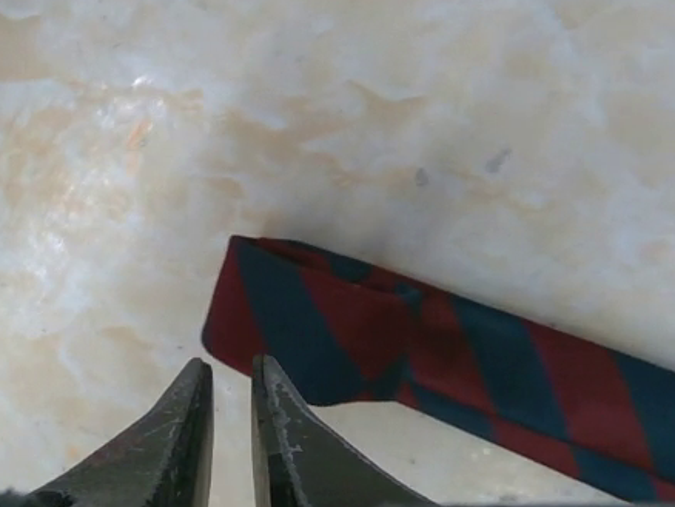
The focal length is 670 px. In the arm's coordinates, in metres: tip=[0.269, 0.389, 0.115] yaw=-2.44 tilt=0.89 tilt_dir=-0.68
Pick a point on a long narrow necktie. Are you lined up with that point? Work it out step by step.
Long narrow necktie: pixel (373, 338)
Going straight down, the gripper lands at: (283, 342)
Offset right in the image ~ 0.029 m
Offset up in the image ~ 0.002 m
Image right, in the arm's axes = (cos(yaw), sin(yaw)) = (cos(-2.44), sin(-2.44)) = (-0.764, -0.645)
Image up, in the arm's axes = (-sin(yaw), cos(yaw)) = (0.645, -0.764)
Move = offset right * image right + offset up * image up = 0.029 * (-0.764, -0.645) + 0.002 * (0.645, -0.764) = (-0.021, -0.020) m
New position = tip + move = (0.269, 0.389) + (-0.021, -0.020) = (0.248, 0.369) m
Distance to move = sqrt((-0.021)**2 + (-0.020)**2) = 0.029 m
Lined up (within 0.02 m)? 0.029 >= 0.02, so no
